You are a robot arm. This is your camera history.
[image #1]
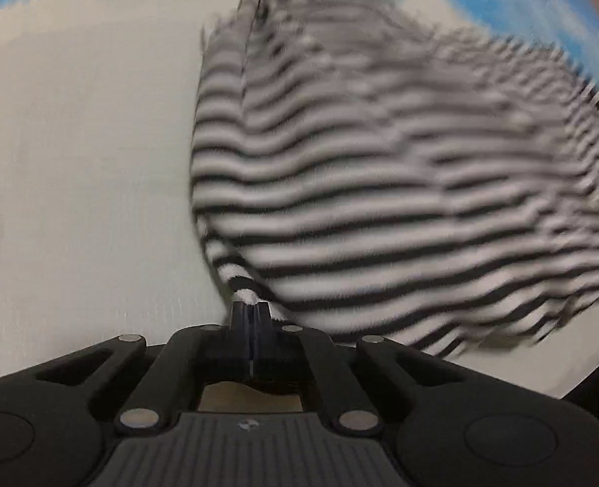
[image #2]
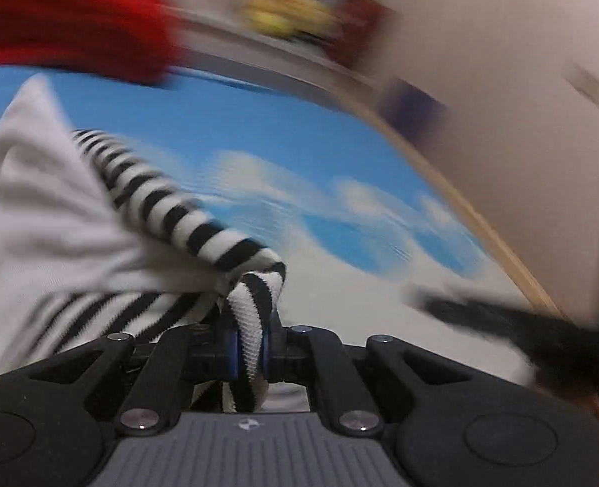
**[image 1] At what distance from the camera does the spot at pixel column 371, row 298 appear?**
0.164 m

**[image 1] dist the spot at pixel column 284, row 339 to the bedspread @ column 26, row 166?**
0.176 m

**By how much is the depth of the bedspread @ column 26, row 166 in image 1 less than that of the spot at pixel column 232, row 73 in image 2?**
1.013 m

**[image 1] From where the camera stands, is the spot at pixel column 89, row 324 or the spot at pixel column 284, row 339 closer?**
the spot at pixel column 284, row 339

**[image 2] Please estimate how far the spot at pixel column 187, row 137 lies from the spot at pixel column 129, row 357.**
0.691 m

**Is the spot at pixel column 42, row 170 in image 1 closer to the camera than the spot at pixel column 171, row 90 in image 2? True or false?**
true

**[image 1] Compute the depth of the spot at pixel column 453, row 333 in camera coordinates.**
0.178 m

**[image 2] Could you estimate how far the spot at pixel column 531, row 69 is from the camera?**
1.132 m

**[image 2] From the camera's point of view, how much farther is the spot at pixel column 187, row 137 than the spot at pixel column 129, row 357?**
0.620 m

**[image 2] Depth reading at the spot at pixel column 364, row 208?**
0.819 m

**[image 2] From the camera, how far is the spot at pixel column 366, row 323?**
0.525 m

